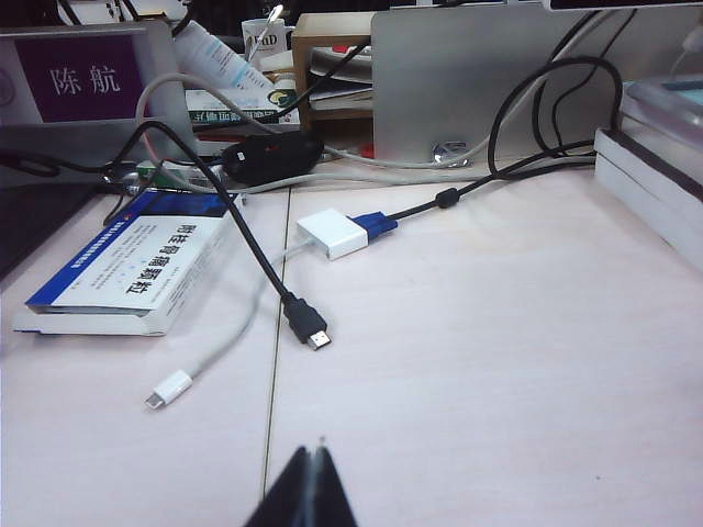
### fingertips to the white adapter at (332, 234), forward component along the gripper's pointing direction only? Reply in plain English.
Around 31.7 centimetres to go.

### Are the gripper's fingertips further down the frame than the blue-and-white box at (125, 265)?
Yes.

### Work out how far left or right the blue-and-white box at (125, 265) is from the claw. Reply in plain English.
I'd say 17.0 centimetres to the left.

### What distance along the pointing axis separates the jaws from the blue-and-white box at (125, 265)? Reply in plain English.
I'd say 26.4 centimetres.

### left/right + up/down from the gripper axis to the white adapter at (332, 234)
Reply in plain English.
Go 1.8 centimetres to the left and 10.3 centimetres down.

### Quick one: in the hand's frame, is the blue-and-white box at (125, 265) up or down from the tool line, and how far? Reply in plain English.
Move 10.4 centimetres down.

